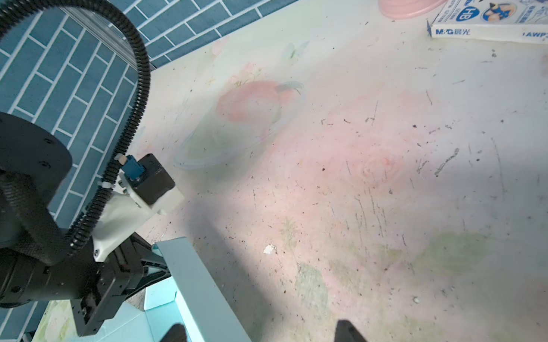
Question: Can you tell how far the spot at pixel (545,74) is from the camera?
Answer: 8.8 inches

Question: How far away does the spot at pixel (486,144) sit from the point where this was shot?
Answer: 8.8 inches

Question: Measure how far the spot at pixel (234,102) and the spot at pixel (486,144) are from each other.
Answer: 13.5 inches

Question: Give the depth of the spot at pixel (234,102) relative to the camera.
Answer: 17.6 inches

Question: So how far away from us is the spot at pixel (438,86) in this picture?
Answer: 10.4 inches

